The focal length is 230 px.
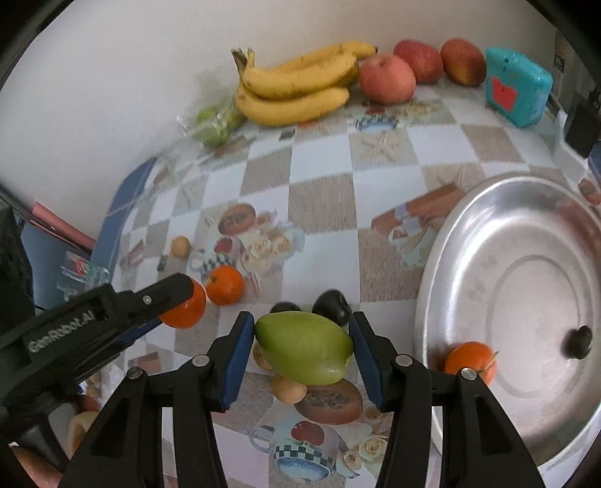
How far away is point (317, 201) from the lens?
215mm

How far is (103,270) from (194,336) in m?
0.346

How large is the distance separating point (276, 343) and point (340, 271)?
96 millimetres

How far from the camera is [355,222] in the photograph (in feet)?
0.630

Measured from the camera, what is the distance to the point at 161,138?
0.450 meters

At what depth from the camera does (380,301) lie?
162mm

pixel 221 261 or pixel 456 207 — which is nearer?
pixel 456 207

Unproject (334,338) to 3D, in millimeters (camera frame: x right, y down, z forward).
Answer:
(17, 38, 104)

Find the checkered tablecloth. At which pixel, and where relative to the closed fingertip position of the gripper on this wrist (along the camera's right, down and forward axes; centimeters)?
(323, 203), offset (2.2, -8.8, 8.2)

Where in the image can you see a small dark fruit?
[579,341]

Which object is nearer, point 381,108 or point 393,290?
point 393,290

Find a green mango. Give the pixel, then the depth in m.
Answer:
(305, 347), 0.099 m

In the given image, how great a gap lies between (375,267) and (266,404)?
0.472 ft

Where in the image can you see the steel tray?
[526,424]

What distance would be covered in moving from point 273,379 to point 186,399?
0.130 m

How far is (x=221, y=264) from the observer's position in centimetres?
23.8

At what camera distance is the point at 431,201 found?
17.0 cm

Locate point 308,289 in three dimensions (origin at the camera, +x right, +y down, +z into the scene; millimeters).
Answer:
(8, 26, 189)

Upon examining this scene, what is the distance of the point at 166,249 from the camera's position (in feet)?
0.959

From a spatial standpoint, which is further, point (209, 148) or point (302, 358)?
point (209, 148)

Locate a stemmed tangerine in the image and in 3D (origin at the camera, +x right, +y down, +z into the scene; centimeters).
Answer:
(471, 360), at (10.1, 6.0, 9.6)

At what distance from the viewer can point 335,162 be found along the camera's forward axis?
22.3 centimetres
